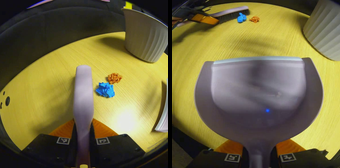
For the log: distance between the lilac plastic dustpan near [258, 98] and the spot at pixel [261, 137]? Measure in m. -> about 0.073 m
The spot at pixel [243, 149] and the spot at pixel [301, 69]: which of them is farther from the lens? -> the spot at pixel [301, 69]
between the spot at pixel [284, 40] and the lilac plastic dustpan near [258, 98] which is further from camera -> the spot at pixel [284, 40]
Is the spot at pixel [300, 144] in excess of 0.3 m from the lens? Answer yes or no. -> no
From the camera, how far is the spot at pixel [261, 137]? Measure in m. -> about 0.106 m
